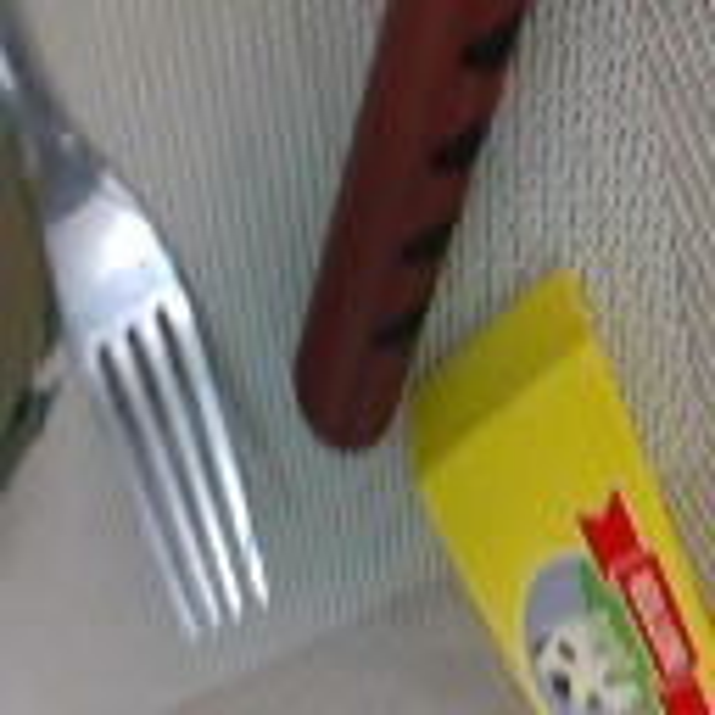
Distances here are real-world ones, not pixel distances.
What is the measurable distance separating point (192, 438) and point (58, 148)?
0.048m

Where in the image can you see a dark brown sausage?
(404, 198)

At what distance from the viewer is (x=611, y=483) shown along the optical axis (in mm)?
119

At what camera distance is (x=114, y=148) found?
119 mm

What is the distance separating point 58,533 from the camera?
0.147m

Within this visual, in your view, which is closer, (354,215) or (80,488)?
(354,215)

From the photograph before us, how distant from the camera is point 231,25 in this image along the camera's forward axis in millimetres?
112

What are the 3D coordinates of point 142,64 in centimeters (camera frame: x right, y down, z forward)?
(-3.6, -3.7, 11.4)

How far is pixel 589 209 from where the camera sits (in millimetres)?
119

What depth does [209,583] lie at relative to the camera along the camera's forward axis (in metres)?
0.151

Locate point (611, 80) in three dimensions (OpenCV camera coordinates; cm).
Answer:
(4.1, -3.4, 11.1)

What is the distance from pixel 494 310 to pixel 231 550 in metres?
0.069

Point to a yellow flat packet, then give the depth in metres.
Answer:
[561, 533], 0.123 metres

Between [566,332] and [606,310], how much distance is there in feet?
0.052

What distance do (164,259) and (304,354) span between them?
3.2 centimetres

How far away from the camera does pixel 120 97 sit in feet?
0.381

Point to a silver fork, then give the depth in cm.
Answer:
[153,393], 13.6 cm

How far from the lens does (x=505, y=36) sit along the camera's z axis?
9.2 centimetres
